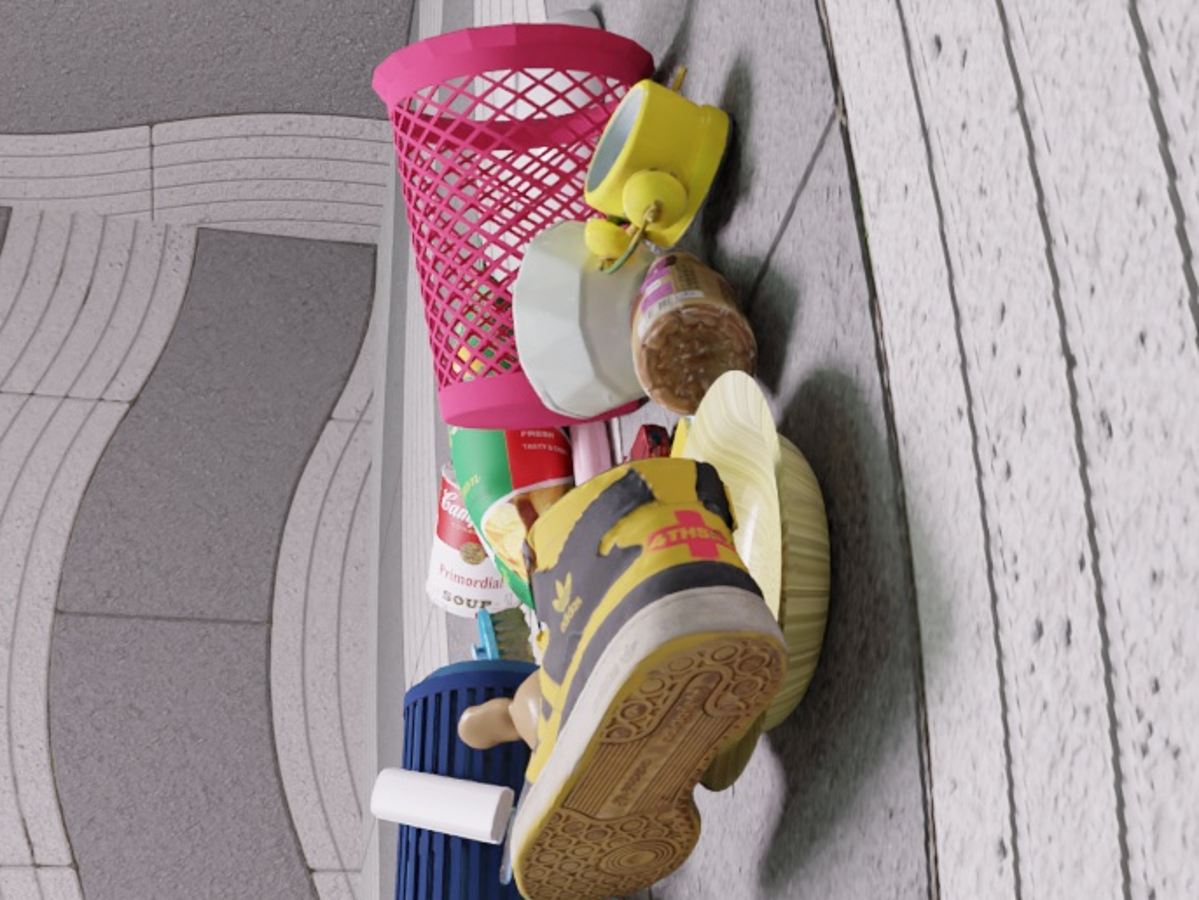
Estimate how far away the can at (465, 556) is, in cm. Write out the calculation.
Edge pixels: (442, 464), (513, 607)
Real size: about 13.7 cm
Apparent size = sqrt((513 - 442)^2 + (607 - 464)^2) = 160 px
Focal length: about 1600 px
Distance from the camera = focal length * real size / apparent size = 1600 * 13.7 / 160 = 137.0 cm
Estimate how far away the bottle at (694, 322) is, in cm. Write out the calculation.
Edge pixels: (687, 252), (687, 415)
Real size: about 8.5 cm
Apparent size = 415 - 252 = 163 px
Distance from the camera = focal length * real size / apparent size = 1600 * 8.5 / 163 = 83.4 cm
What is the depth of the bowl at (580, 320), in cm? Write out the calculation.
Edge pixels: (579, 221), (580, 421)
Real size: about 11.6 cm
Apparent size = sqrt((580 - 579)^2 + (421 - 221)^2) = 200 px
Distance from the camera = focal length * real size / apparent size = 1600 * 11.6 / 200 = 92.8 cm
